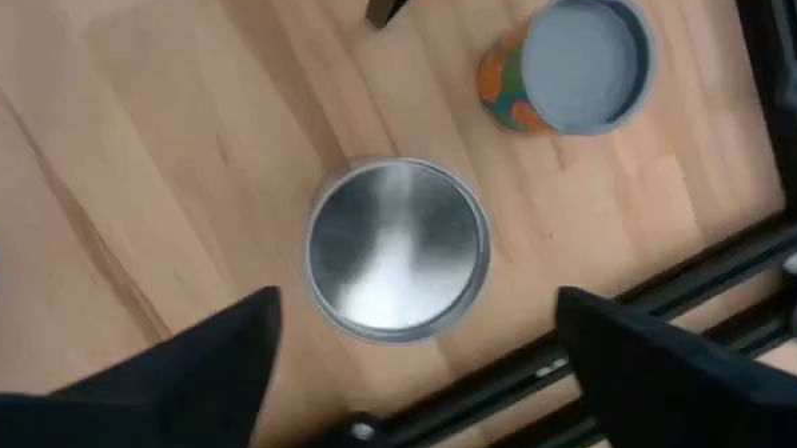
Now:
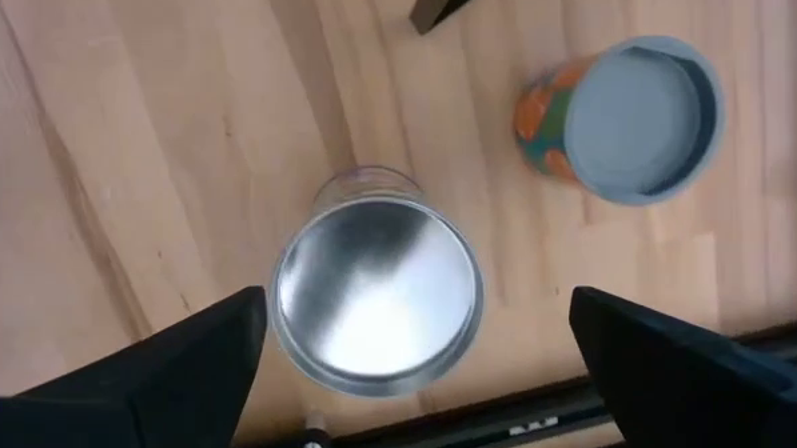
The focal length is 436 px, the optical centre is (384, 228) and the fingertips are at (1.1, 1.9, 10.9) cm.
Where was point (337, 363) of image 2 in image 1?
[371, 320]
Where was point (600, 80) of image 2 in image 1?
[544, 33]
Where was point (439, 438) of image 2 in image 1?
[473, 395]
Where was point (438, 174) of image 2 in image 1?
[422, 151]
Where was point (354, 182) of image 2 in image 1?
[347, 169]
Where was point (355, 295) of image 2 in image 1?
[377, 255]
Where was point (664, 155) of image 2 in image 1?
[613, 86]
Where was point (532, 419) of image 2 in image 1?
[555, 357]
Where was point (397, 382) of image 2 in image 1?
[427, 328]
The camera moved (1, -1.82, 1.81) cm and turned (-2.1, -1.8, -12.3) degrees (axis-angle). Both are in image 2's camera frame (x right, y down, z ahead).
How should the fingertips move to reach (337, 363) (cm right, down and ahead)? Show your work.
In image 1: (371, 320)
Lens distortion: small
With the camera's turn undone = (371, 320) rotated by (2.1, 1.8, 12.3) degrees = (367, 300)
Disparity in y = 300 - 363 = -63 px
Pixels from centre = 300 - 228 = 72 px
Depth = (focal length * move down - pixels from centre * move ahead) / disparity = (436 * (-1.82) - 72 * 1.81) / (-63) = (-793.52 - 130.32) / (-63) = -923.84 / (-63) = 14.7 cm
Right of the camera = (x - centre x) * depth / focal length = (337 - 384) * 14.7 / 436 = -1.6 cm
Down from the camera = (y - centre y) * depth / focal length = (363 - 228) * 14.7 / 436 = 4.6 cm
From the fingertips = (right, down, depth) - fingertips = (-1.6, 4.6, 14.7) - (1.1, 1.9, 10.9) = (-2.7, 2.7, 3.8) cm
Between the fingers? no
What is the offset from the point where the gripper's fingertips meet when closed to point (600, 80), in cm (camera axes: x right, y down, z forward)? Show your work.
In image 1: (544, 33)
Lens distortion: small
With the camera's turn undone = (544, 33) rotated by (2.1, 1.8, 12.3) degrees = (603, 52)
Disparity in y = 52 - 80 = -28 px
Pixels from centre = 52 - 228 = -176 px
Depth = (focal length * move down - pixels from centre * move ahead) / disparity = (436 * (-1.82) - (-176) * 1.81) / (-28) = (-793.52 - (-318.56)) / (-28) = -474.96 / (-28) = 17.0 cm
Right of the camera = (x - centre x) * depth / focal length = (600 - 384) * 17.0 / 436 = 8.4 cm
Down from the camera = (y - centre y) * depth / focal length = (80 - 228) * 17.0 / 436 = -5.8 cm
From the fingertips = (right, down, depth) - fingertips = (8.4, -5.8, 17.0) - (1.1, 1.9, 10.9) = (7.3, -7.7, 6.1) cm
Between the fingers? no
